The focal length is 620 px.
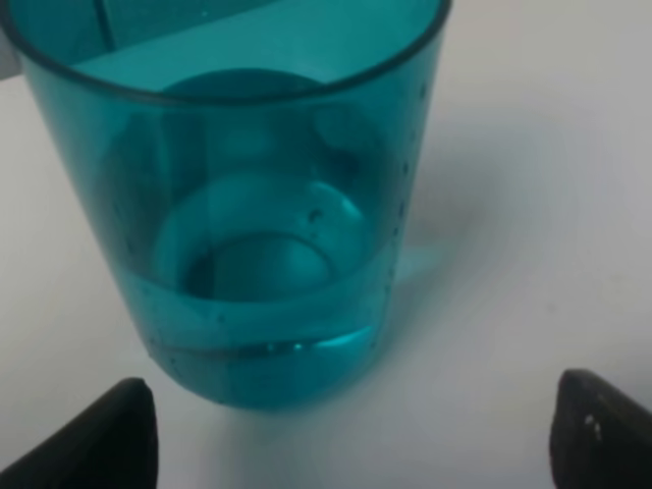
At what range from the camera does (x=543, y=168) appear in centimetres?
21.4

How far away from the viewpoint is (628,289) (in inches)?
7.11

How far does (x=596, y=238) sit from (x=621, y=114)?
0.067 metres

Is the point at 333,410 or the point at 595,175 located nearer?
the point at 333,410

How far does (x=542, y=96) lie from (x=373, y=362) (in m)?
0.137

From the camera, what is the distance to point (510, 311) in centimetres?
17.5

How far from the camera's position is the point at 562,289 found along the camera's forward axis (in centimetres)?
18.0

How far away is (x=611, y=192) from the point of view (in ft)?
0.678

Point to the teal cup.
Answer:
(256, 204)

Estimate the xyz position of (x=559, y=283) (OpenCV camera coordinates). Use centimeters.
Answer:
(6.8, 1.2, 18.2)

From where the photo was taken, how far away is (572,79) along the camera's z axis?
0.810 feet

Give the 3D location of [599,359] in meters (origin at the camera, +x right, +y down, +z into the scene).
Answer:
(0.073, 0.031, 0.165)

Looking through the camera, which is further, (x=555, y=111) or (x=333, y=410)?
(x=555, y=111)

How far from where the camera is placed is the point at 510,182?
20.9cm

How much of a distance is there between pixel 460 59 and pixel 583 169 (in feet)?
0.243

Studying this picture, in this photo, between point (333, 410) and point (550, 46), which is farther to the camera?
point (550, 46)

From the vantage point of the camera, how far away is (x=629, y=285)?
181 millimetres
